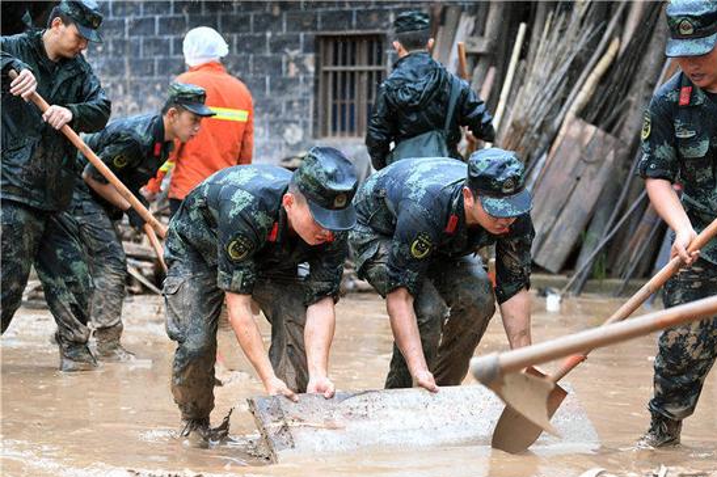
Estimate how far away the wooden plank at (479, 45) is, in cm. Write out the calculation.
Endpoints: (465, 45), (493, 45)
Real size ≈ 27.5 cm
Size in pixels = 493 − 465 = 28 px
Focal length ≈ 2480 px
Depth = focal length × real size / size in pixels = 2480 × 27.5 / 28 = 2435.7 cm
